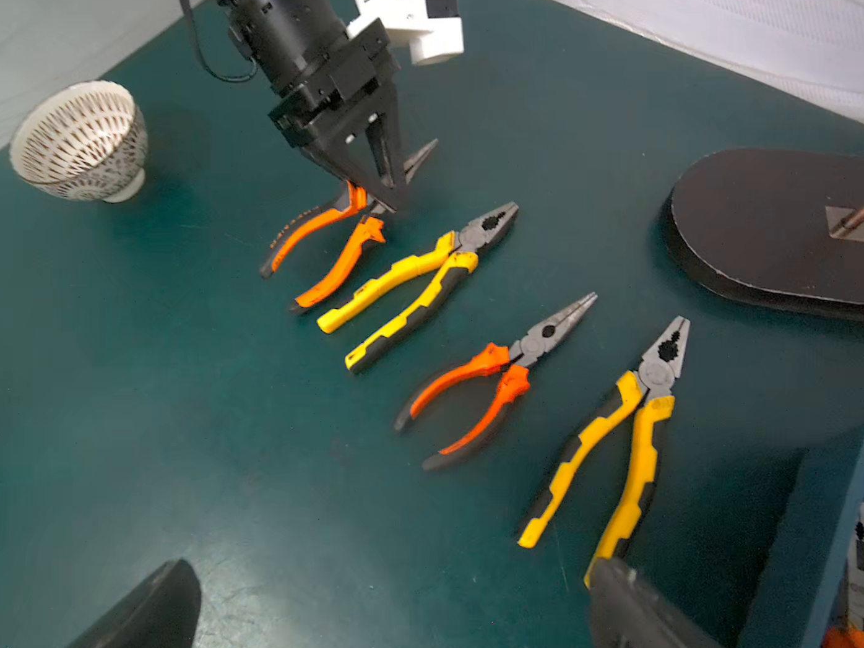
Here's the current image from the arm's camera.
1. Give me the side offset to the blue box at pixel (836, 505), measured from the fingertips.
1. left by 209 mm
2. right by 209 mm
2.
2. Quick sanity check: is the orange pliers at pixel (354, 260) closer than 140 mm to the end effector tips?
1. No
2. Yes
1.
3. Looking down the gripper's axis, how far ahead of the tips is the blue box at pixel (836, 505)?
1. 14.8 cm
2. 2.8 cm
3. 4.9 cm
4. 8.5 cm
4.
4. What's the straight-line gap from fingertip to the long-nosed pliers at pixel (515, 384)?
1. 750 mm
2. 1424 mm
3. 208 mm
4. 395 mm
3.
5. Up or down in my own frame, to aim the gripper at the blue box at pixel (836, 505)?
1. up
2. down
2.
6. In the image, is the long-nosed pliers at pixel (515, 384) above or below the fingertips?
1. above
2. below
1.
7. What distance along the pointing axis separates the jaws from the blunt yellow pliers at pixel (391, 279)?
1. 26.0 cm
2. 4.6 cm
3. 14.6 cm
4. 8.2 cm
1.
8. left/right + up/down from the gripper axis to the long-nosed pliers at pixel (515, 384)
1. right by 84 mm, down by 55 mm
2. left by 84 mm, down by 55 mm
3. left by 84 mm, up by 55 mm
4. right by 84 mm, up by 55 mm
1.
